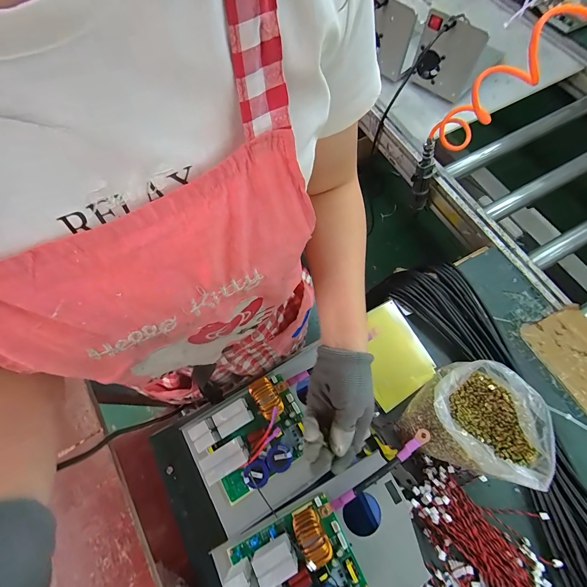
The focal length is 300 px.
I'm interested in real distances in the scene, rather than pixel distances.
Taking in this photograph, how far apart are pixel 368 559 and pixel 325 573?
6.2 centimetres

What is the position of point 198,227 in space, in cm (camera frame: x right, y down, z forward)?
(-6.0, -4.1, 19.0)

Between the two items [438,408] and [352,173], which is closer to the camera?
[352,173]

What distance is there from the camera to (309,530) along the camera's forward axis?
14.98 inches

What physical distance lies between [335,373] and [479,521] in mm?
390

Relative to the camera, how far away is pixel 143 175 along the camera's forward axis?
0.17 m

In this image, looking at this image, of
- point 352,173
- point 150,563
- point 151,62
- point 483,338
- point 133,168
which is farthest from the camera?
point 483,338

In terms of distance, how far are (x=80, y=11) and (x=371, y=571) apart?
1.932 ft

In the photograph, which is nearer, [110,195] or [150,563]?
[110,195]

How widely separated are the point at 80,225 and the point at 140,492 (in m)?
0.49

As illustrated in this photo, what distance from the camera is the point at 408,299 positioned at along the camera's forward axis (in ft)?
2.05

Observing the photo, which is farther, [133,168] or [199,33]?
[133,168]

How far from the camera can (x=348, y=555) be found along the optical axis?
40.6 centimetres

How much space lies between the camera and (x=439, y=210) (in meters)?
0.77

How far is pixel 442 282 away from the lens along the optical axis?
640 millimetres

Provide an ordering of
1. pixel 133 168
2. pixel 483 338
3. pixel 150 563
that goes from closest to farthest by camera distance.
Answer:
pixel 133 168, pixel 150 563, pixel 483 338

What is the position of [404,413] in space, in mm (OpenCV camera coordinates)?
(195, 211, 532)

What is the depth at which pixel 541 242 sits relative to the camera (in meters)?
0.90

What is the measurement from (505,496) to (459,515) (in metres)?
0.10

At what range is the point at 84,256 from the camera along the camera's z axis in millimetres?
176

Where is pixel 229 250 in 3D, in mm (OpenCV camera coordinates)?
(-45, -30, 212)

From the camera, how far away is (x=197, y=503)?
51.1 centimetres

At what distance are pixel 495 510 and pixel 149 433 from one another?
0.60m
